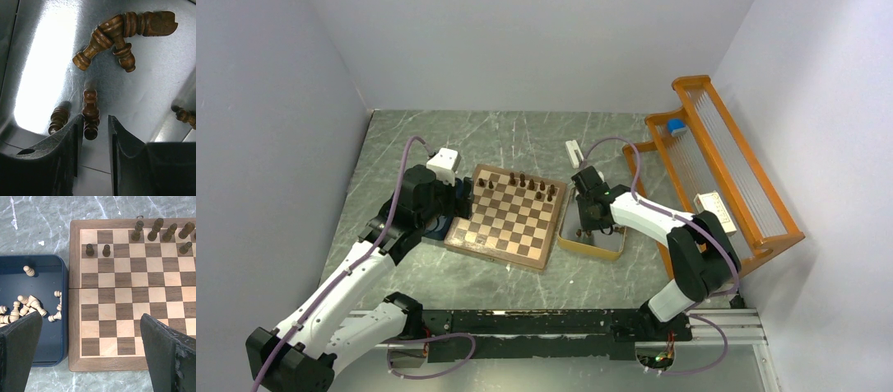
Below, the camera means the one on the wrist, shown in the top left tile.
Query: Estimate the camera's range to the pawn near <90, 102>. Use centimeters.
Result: Approx. 14.9 cm
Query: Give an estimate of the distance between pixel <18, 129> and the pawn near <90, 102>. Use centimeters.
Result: Approx. 8.1 cm
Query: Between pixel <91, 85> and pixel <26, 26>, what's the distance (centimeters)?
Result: Approx. 6.9 cm
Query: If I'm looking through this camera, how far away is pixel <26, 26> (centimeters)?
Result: Approx. 13.4 cm
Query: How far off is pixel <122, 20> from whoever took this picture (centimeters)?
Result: Approx. 11.9 cm
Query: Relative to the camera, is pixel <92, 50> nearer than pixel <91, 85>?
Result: Yep
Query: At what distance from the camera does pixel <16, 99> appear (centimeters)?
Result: Approx. 16.0 cm
